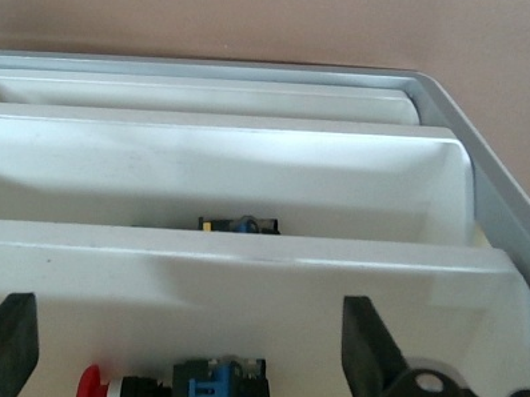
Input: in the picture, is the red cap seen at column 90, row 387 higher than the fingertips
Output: no
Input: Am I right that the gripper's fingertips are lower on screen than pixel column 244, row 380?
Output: no
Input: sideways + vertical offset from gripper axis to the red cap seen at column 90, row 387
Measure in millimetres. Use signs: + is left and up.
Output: [45, -49]
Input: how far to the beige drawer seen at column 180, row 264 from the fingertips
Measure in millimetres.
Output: 23
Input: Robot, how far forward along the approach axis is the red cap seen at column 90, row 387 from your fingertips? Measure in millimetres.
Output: 45
